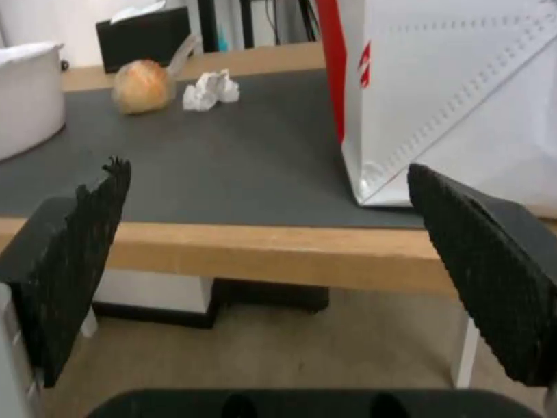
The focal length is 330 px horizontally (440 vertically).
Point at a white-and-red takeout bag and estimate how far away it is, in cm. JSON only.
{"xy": [446, 18], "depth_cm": 19.9}
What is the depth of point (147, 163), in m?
0.367
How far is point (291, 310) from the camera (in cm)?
129.0
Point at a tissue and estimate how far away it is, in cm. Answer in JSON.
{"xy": [213, 88], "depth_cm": 49.2}
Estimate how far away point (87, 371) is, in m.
1.187
